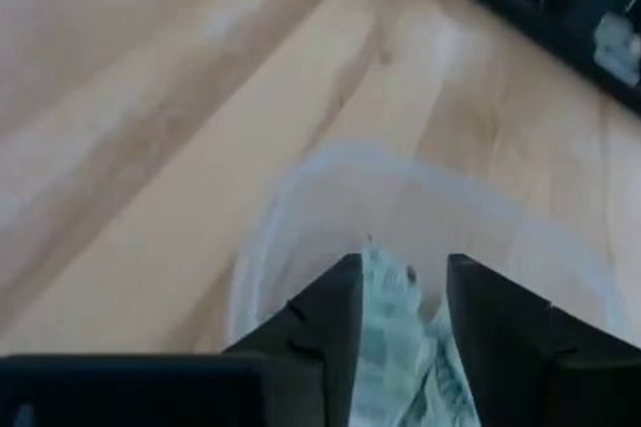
From the camera's view, the bin at 334,210 is located, with respect to the hand, on the left.
camera-frame move from the bin at 334,210 to the sachet at 398,338: 26 mm right, 48 mm down and 26 mm back
